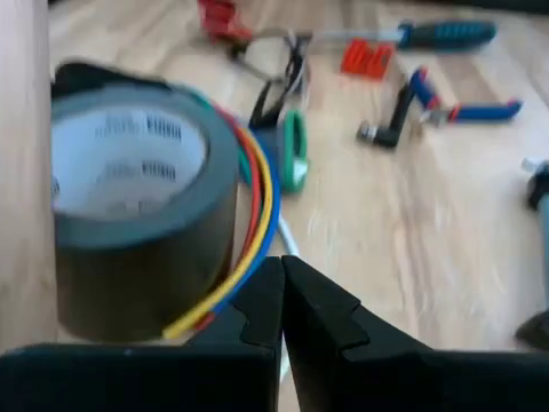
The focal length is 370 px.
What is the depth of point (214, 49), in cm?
42.0
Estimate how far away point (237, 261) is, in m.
0.20
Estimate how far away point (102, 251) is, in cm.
12.6
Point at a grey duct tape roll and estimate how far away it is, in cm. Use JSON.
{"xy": [114, 268], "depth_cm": 13.2}
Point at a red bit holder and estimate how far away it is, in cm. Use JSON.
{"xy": [366, 61], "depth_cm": 39.7}
